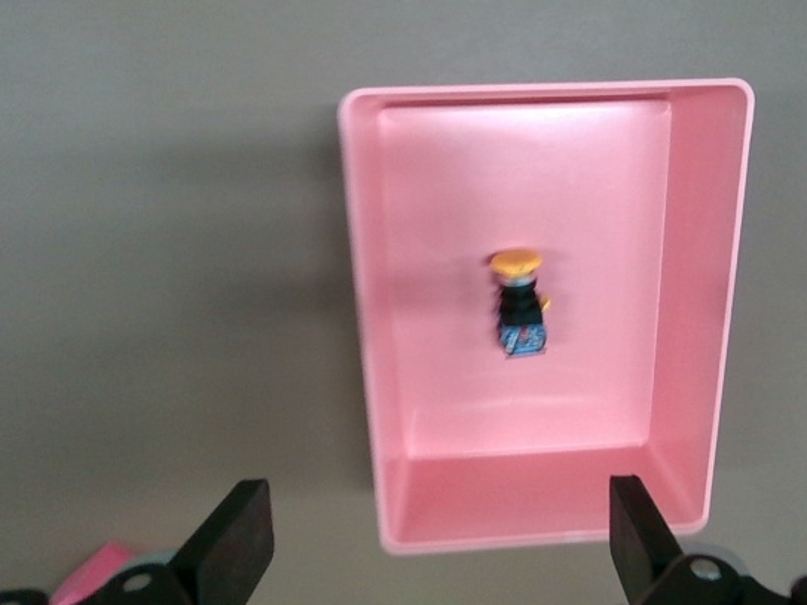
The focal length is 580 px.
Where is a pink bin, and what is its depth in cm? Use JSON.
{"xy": [616, 179], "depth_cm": 44.5}
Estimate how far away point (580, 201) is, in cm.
44.9
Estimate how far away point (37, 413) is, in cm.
47.4
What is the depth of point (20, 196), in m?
0.421
